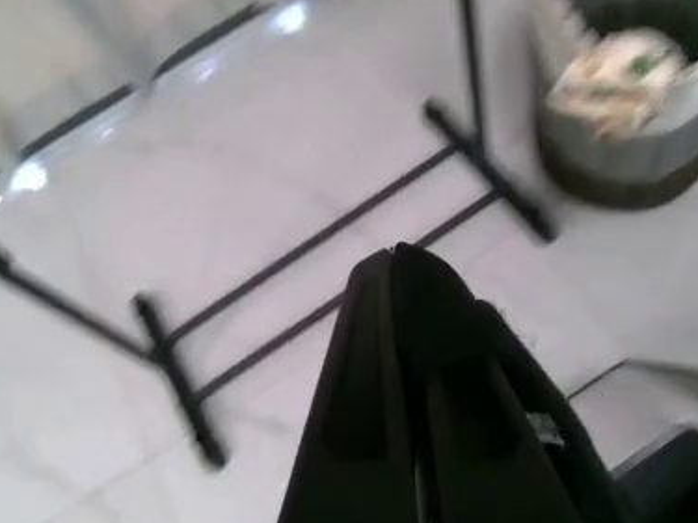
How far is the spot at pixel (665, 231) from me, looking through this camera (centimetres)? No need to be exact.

105 centimeters.

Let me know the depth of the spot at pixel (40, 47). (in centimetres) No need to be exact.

142 centimeters.

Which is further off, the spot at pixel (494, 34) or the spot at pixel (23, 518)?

The spot at pixel (494, 34).

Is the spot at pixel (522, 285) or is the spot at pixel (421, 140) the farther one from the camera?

The spot at pixel (421, 140).

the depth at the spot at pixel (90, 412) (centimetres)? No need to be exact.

115 centimeters.

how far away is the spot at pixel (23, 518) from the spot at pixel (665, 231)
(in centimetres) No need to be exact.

127 centimeters.

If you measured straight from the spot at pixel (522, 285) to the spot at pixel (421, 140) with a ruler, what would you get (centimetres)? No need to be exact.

39 centimeters.

